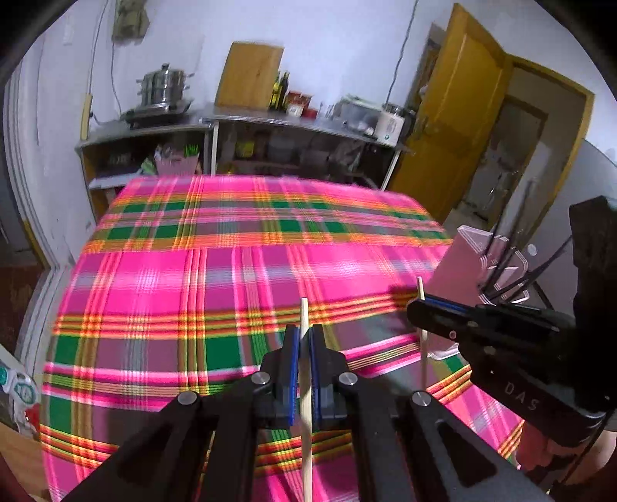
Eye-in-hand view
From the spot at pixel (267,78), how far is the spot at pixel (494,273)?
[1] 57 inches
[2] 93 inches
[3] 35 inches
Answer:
1
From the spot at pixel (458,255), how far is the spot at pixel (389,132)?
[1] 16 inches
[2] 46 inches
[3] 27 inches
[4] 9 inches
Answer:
2
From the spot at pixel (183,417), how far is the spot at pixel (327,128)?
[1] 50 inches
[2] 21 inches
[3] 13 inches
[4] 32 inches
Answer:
1
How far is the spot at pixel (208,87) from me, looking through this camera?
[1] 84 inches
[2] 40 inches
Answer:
2
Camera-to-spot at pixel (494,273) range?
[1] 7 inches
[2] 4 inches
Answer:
1
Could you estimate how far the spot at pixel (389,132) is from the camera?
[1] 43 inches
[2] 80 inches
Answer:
1
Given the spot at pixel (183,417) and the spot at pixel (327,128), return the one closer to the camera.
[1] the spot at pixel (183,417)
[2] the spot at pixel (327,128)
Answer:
1
